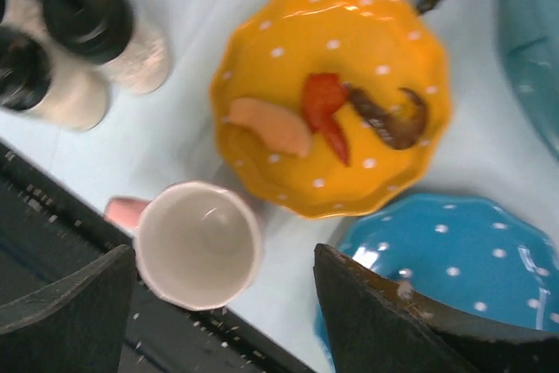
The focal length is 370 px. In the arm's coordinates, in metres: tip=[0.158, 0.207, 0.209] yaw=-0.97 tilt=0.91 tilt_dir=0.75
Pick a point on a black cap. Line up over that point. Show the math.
Black cap: pixel (89, 23)
Where the gripper would land: (252, 237)
Error right in the image ~ -0.107 m
Error up in the image ~ 0.141 m
Image right, in the arm's axes = (cos(yaw), sin(yaw)) = (cos(-0.97), sin(-0.97)) = (0.565, -0.825)
Image up, in the arm's axes = (-sin(yaw), cos(yaw)) = (0.825, 0.565)
Move = error right * image right + error up * image up = -0.107 * (0.565, -0.825) + 0.141 * (0.825, 0.565) = (0.056, 0.168) m
Goal = tip + move = (0.158, 0.207) + (0.056, 0.168) = (0.214, 0.375) m
Length of the move = sqrt(0.056**2 + 0.168**2) = 0.177 m
Lined up already (within 0.02 m)? 0.177 >= 0.02, so no
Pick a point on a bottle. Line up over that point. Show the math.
Bottle: pixel (30, 82)
Where the gripper would land: (252, 237)
Error right in the image ~ -0.158 m
Error up in the image ~ 0.108 m
Image right, in the arm's axes = (cos(yaw), sin(yaw)) = (cos(-0.97), sin(-0.97)) = (0.565, -0.825)
Image up, in the arm's axes = (-sin(yaw), cos(yaw)) = (0.825, 0.565)
Move = error right * image right + error up * image up = -0.158 * (0.565, -0.825) + 0.108 * (0.825, 0.565) = (0.000, 0.191) m
Goal = tip + move = (0.158, 0.207) + (0.000, 0.191) = (0.158, 0.398) m
Length of the move = sqrt(0.000**2 + 0.191**2) = 0.191 m
Lined up already (within 0.02 m)? 0.191 >= 0.02, so no
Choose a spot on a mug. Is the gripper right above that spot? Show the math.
Mug: pixel (198, 245)
Where the gripper would land: (252, 237)
Error right in the image ~ -0.058 m
Error up in the image ~ -0.014 m
Image right, in the arm's axes = (cos(yaw), sin(yaw)) = (cos(-0.97), sin(-0.97)) = (0.565, -0.825)
Image up, in the arm's axes = (-sin(yaw), cos(yaw)) = (0.825, 0.565)
Move = error right * image right + error up * image up = -0.058 * (0.565, -0.825) + (-0.014) * (0.825, 0.565) = (-0.044, 0.040) m
Goal = tip + move = (0.158, 0.207) + (-0.044, 0.040) = (0.114, 0.247) m
Length of the move = sqrt((-0.044)**2 + 0.040**2) = 0.059 m
Lined up (within 0.02 m)? 0.059 >= 0.02, so no
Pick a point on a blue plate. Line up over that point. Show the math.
Blue plate: pixel (442, 242)
Where the gripper would land: (252, 237)
Error right in the image ~ 0.146 m
Error up in the image ~ -0.009 m
Image right, in the arm's axes = (cos(yaw), sin(yaw)) = (cos(-0.97), sin(-0.97)) = (0.565, -0.825)
Image up, in the arm's axes = (-sin(yaw), cos(yaw)) = (0.825, 0.565)
Move = error right * image right + error up * image up = 0.146 * (0.565, -0.825) + (-0.009) * (0.825, 0.565) = (0.075, -0.126) m
Goal = tip + move = (0.158, 0.207) + (0.075, -0.126) = (0.233, 0.081) m
Length of the move = sqrt(0.075**2 + (-0.126)**2) = 0.147 m
Lined up already (within 0.02 m)? 0.147 >= 0.02, so no
